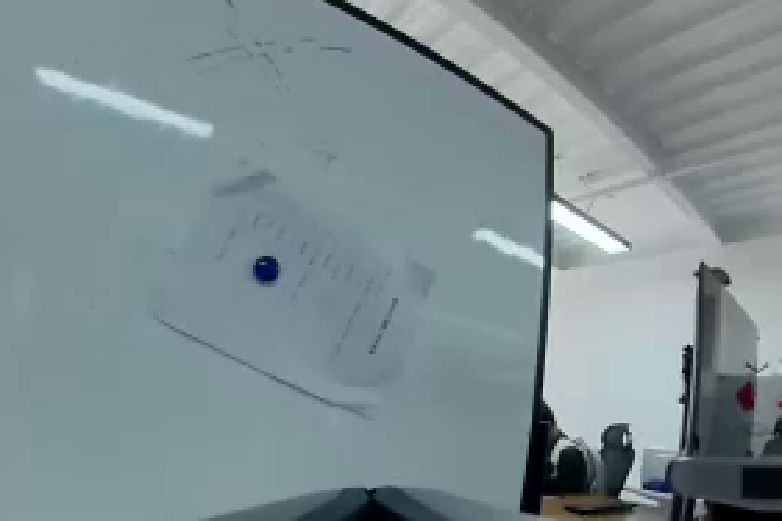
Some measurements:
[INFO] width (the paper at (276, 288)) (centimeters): 20.0
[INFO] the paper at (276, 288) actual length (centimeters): 30.9
